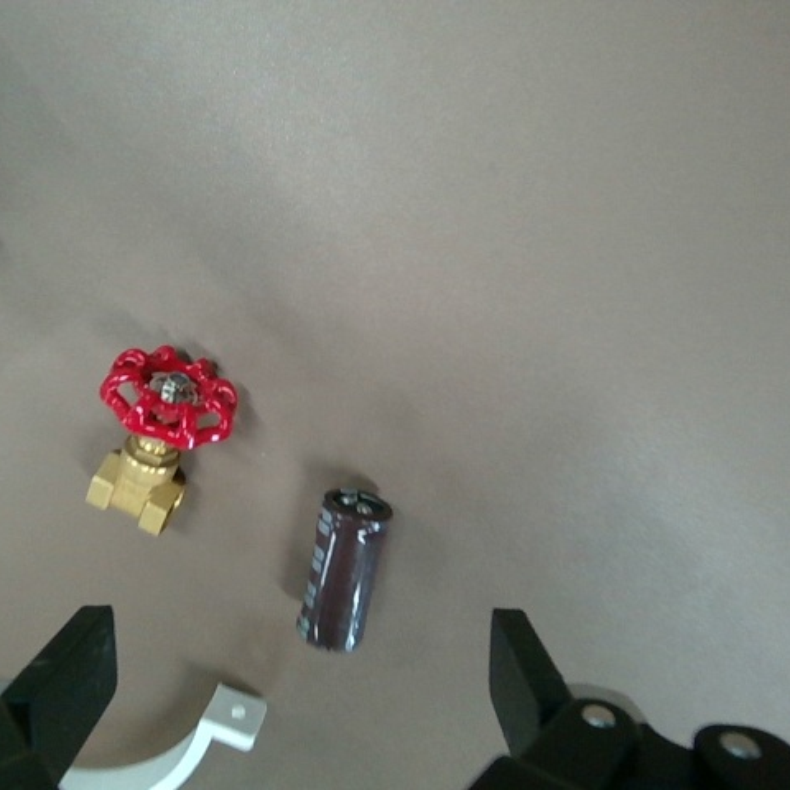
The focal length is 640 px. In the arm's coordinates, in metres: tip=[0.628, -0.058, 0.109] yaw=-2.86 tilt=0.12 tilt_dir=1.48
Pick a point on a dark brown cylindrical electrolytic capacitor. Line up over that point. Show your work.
Dark brown cylindrical electrolytic capacitor: pixel (354, 517)
Where the gripper would land: (327, 508)
Offset right in the image ≈ 0.012 m
Offset up in the image ≈ -0.002 m
Image right, in the arm's axes = (cos(yaw), sin(yaw)) = (cos(-2.86), sin(-2.86)) = (-0.961, -0.278)
Image up, in the arm's axes = (-sin(yaw), cos(yaw)) = (0.278, -0.961)
Move = offset right * image right + offset up * image up = 0.012 * (-0.961, -0.278) + (-0.002) * (0.278, -0.961) = (-0.012, -0.001) m
Goal = tip + move = (0.628, -0.058) + (-0.012, -0.001) = (0.616, -0.059) m
Distance to move = sqrt((-0.012)^2 + (-0.001)^2) = 0.012 m
Lined up before moving (within 0.02 m)? 0.012 < 0.02, so yes
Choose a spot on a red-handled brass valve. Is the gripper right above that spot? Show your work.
Red-handled brass valve: pixel (175, 407)
Where the gripper would land: (327, 508)
Offset right in the image ≈ -0.052 m
Offset up in the image ≈ 0.046 m
Image right, in the arm's axes = (cos(yaw), sin(yaw)) = (cos(-2.86), sin(-2.86)) = (-0.961, -0.278)
Image up, in the arm's axes = (-sin(yaw), cos(yaw)) = (0.278, -0.961)
Move = offset right * image right + offset up * image up = -0.052 * (-0.961, -0.278) + 0.046 * (0.278, -0.961) = (0.063, -0.030) m
Goal = tip + move = (0.628, -0.058) + (0.063, -0.030) = (0.691, -0.088) m
Distance to move = sqrt(0.063^2 + (-0.030)^2) = 0.070 m
Lined up (within 0.02 m)? 0.070 >= 0.02, so no
